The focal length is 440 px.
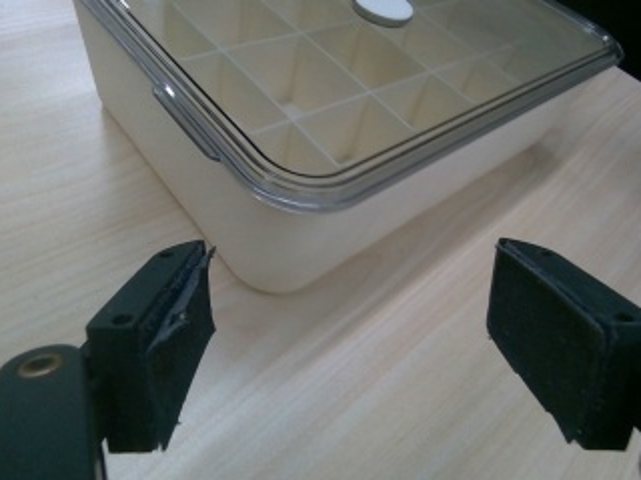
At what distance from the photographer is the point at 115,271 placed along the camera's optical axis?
200 millimetres

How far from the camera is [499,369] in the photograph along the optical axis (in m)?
0.22

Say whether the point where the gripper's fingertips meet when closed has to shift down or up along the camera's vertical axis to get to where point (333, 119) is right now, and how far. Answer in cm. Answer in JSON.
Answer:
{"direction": "up", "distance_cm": 7.3}

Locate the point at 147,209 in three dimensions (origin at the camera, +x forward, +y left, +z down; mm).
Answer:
(224, 91, -16)

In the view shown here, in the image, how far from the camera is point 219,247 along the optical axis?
207 mm

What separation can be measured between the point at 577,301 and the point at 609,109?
1.447 ft

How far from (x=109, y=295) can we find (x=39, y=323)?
29mm

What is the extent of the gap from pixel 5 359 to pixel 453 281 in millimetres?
216

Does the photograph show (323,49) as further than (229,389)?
Yes

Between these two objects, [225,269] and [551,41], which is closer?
[225,269]

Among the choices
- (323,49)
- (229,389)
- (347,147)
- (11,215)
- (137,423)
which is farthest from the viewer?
(323,49)

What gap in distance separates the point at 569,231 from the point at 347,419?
0.687ft

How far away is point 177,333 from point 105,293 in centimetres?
13.5

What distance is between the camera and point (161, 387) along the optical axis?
71 millimetres

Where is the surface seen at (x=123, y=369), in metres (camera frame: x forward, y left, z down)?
(0.066, 0.030, 0.020)

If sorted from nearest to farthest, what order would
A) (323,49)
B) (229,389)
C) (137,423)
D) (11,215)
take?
(137,423), (229,389), (11,215), (323,49)

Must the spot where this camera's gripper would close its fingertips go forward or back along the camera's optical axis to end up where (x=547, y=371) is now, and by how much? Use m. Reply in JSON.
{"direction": "back", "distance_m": 0.033}

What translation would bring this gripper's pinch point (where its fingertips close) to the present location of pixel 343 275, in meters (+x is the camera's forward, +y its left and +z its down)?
(0.116, -0.005, 0.011)

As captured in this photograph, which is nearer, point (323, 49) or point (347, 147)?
point (347, 147)

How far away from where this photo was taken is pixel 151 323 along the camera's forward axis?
6.9 centimetres

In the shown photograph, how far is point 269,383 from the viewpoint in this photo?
0.615 feet

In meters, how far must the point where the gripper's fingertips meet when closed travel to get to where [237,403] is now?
0.10

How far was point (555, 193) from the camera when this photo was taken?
0.32 meters

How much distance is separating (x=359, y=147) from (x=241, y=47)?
0.09 meters

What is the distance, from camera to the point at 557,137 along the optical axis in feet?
1.20

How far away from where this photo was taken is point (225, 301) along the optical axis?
0.20m

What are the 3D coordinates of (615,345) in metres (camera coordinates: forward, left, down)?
(0.066, -0.044, 0.016)
